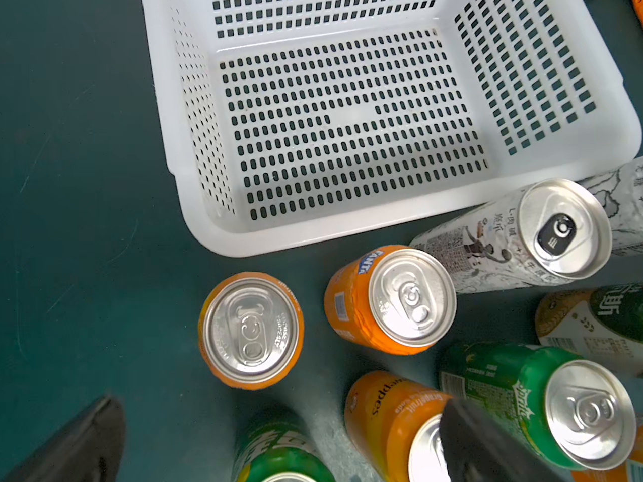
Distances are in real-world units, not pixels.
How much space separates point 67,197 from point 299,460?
287 mm

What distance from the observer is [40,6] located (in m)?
0.32

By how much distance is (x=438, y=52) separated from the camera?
1.266 feet

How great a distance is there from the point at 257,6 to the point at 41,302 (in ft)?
1.06

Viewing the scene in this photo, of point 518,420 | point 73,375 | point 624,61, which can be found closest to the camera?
point 518,420

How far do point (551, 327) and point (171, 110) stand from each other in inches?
13.78

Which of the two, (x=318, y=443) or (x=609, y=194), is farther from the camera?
(x=318, y=443)

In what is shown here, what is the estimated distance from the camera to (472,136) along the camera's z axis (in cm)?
37.1

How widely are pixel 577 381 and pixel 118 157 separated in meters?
0.39

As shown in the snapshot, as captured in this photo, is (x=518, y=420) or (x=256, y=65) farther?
(x=256, y=65)

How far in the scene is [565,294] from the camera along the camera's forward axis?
323 millimetres

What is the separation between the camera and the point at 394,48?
0.38 meters

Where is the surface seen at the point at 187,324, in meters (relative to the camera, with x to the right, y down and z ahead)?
(-0.118, 0.069, 0.288)

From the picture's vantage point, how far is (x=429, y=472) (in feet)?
0.63

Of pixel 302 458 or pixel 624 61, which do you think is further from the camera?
pixel 624 61

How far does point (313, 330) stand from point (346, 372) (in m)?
0.04

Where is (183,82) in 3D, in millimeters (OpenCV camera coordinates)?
(-101, -108, 233)

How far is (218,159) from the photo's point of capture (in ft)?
0.93

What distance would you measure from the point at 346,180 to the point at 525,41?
0.19 meters

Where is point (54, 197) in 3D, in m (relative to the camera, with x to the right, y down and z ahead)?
(-0.248, -0.037, 0.286)

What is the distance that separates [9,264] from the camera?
0.27 m

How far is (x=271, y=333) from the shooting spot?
19.2 cm

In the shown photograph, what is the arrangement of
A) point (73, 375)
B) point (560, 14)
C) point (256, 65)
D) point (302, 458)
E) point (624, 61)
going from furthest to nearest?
point (624, 61)
point (256, 65)
point (560, 14)
point (73, 375)
point (302, 458)
